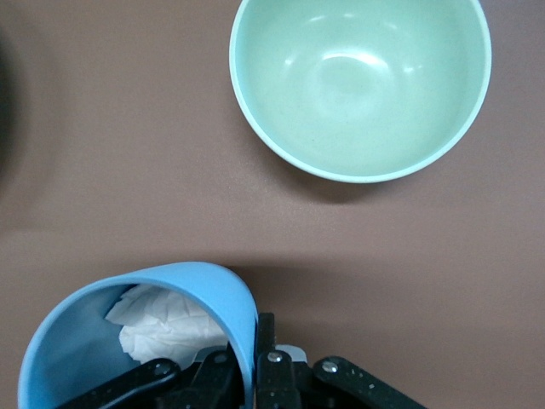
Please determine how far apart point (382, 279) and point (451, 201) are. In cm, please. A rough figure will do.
7 centimetres
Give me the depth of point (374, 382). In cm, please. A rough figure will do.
10 centimetres
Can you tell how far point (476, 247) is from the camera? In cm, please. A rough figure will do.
22 centimetres
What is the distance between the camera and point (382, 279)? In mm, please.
218 millimetres
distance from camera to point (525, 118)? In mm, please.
225 millimetres
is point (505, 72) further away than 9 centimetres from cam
yes
